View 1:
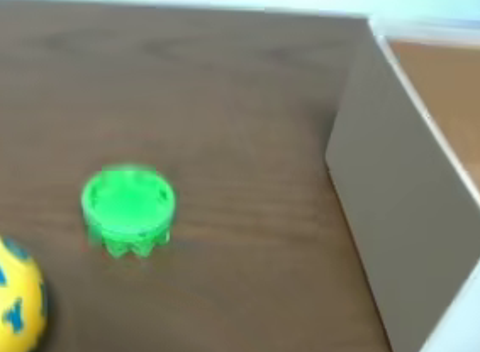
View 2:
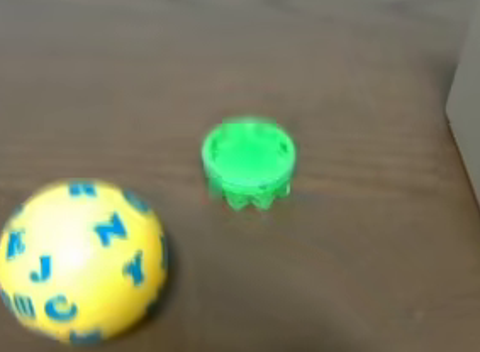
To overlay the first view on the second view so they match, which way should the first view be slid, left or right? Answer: right
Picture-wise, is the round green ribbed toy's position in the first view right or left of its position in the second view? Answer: left
